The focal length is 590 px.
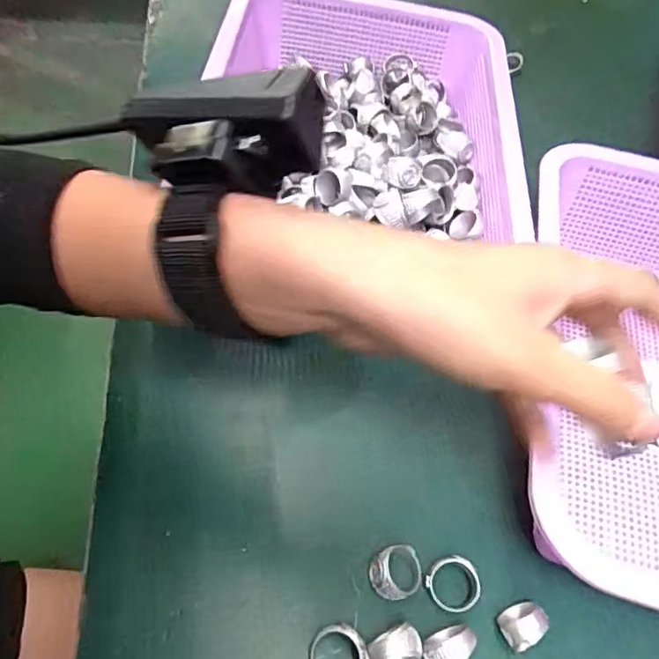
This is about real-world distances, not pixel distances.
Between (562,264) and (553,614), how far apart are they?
213mm

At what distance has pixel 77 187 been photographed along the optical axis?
0.23 m

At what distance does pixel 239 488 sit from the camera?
335 millimetres

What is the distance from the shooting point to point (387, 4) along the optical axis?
1.628 feet

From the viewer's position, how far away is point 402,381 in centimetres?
36.9

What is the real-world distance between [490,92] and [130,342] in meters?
0.37

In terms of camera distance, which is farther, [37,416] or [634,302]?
[37,416]

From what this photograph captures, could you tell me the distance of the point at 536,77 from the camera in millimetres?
684

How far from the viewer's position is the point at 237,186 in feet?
0.66

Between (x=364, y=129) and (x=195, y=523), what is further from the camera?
(x=364, y=129)

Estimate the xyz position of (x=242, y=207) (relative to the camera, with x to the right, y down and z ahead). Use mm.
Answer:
(-29, -41, 197)

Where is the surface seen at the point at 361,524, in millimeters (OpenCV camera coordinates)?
(18, 111, 332)

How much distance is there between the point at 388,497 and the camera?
341 mm

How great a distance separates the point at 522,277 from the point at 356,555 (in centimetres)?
20.3

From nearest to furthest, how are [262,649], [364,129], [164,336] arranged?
1. [262,649]
2. [164,336]
3. [364,129]

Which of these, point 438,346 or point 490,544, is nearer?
point 438,346

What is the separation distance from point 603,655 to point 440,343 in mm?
233

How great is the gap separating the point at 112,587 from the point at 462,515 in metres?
0.19

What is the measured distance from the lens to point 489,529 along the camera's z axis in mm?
329

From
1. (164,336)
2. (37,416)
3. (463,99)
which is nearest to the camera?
(164,336)

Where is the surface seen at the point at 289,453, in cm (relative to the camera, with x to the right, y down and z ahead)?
(-2.4, 7.4, 35.0)

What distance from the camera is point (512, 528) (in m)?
0.33

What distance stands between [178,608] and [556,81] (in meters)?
0.67
